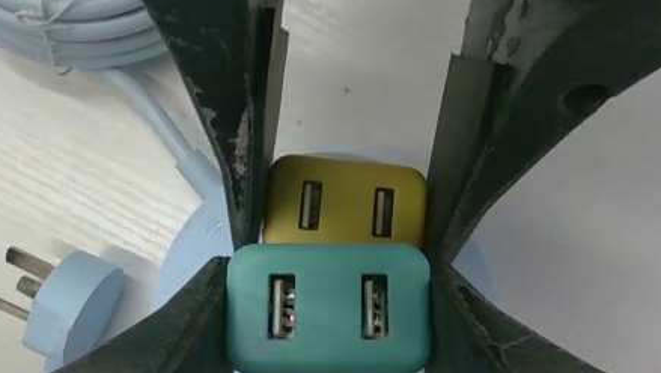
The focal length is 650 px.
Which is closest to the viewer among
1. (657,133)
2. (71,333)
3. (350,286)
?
(350,286)

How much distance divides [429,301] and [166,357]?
0.06 meters

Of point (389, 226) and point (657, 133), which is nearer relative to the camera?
point (389, 226)

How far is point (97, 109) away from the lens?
0.24m

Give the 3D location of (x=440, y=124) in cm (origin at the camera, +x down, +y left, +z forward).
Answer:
(-1.6, -2.8, 16.5)

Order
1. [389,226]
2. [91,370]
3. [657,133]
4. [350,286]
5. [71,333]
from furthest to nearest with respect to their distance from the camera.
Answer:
[657,133], [71,333], [389,226], [350,286], [91,370]

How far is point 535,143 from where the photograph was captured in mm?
120

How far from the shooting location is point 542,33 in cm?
9.8

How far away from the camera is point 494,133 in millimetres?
118

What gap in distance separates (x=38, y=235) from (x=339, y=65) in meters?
0.13

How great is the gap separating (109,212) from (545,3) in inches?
7.16

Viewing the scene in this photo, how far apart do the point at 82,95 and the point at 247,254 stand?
14.1 centimetres

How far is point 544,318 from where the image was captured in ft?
0.76

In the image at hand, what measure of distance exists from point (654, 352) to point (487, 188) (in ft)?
0.47

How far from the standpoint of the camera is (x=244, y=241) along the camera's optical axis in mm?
155

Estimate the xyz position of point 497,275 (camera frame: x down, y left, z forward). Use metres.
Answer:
(0.032, -0.060, 0.232)

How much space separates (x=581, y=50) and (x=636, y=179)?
0.515 feet

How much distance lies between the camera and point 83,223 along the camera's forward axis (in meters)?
0.24

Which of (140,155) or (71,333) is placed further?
(140,155)

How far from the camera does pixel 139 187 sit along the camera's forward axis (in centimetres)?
23.7

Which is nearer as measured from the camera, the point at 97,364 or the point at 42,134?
the point at 97,364

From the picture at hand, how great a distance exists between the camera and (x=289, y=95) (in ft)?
0.77

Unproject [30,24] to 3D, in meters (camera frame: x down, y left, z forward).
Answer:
(-0.050, 0.092, 0.200)
